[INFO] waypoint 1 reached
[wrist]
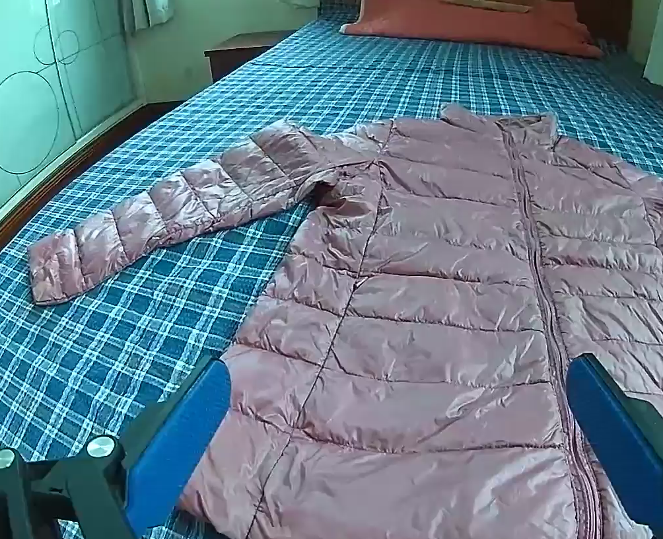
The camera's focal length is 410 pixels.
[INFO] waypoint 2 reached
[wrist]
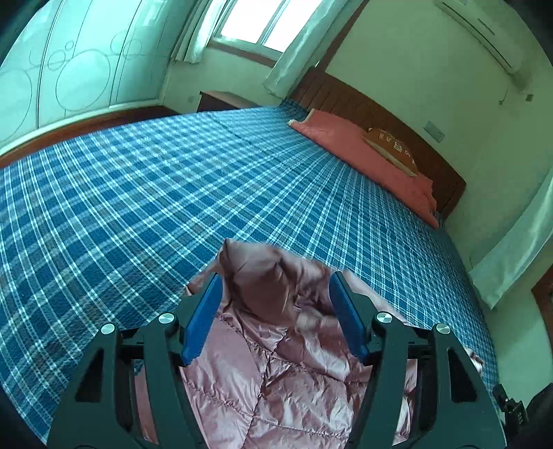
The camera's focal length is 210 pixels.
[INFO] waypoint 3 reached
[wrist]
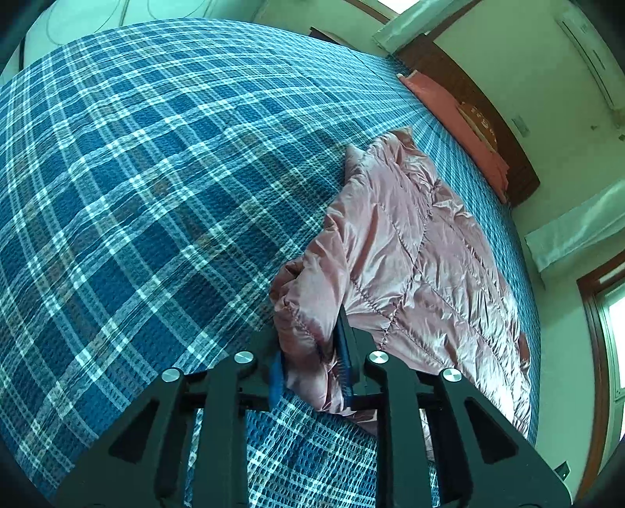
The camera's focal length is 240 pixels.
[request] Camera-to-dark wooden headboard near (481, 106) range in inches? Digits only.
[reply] 46.0
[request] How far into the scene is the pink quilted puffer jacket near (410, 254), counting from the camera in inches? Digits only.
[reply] 7.0
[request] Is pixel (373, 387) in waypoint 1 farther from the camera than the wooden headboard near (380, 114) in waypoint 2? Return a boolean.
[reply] False
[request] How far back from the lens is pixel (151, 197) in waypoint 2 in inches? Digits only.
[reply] 10.7
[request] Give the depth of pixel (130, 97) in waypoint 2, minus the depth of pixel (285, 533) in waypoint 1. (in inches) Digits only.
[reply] 44.9
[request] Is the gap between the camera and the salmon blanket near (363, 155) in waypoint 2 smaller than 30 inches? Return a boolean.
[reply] False
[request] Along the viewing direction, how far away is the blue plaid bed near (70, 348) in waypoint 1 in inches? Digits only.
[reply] 13.3
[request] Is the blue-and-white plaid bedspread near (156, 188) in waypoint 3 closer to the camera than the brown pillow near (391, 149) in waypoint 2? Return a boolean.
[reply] True
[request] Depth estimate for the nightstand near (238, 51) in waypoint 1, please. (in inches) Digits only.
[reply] 66.2
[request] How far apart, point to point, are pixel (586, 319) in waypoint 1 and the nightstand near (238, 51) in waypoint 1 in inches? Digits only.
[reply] 73.4
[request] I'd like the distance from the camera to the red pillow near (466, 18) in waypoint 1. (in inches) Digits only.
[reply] 49.0
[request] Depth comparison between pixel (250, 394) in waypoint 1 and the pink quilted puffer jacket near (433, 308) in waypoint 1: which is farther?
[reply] pink quilted puffer jacket near (433, 308) in waypoint 1
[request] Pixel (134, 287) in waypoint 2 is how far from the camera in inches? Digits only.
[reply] 6.8
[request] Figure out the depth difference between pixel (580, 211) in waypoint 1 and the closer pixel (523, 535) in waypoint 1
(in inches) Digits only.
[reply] 9.9
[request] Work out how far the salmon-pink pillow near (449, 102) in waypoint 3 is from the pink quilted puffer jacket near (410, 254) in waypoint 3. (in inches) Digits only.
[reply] 58.1
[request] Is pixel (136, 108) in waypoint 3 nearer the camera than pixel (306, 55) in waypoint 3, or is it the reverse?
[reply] pixel (136, 108) in waypoint 3
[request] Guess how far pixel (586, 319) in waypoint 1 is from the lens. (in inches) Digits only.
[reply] 11.8
